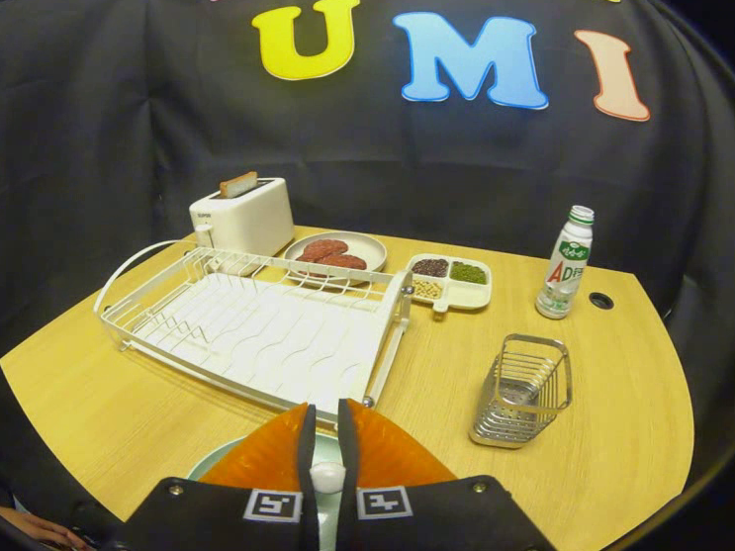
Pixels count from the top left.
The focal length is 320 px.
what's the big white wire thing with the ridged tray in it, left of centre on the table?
a dish drying rack

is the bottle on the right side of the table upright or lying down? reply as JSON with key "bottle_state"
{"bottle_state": "upright"}

How far does the white toaster located at (243, 217) lie from the point of view of this shot, in inches?
Somewhere near 21.2 inches.

Determine the distance from the white bottle located at (566, 262) to the white toaster located at (243, 217). In inches, please.
Around 21.1 inches, point to point.

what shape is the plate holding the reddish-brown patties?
It's round.

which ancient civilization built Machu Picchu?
the Inca

